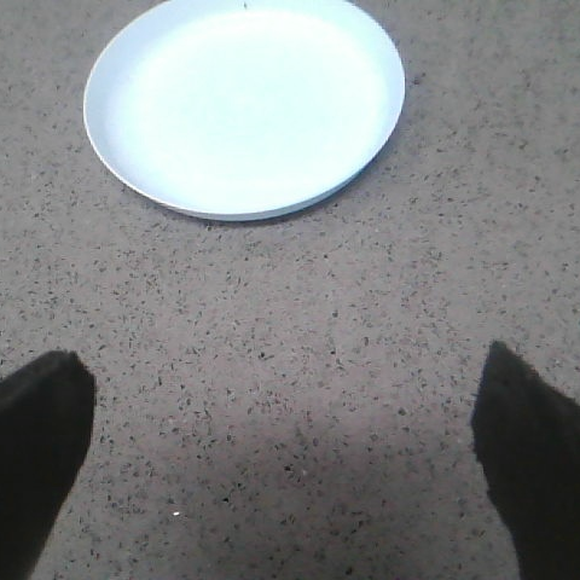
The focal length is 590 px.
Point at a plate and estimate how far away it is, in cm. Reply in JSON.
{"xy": [231, 109], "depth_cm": 36.0}
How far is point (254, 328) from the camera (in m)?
0.285
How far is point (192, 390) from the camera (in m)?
0.271
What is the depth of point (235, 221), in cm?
31.8
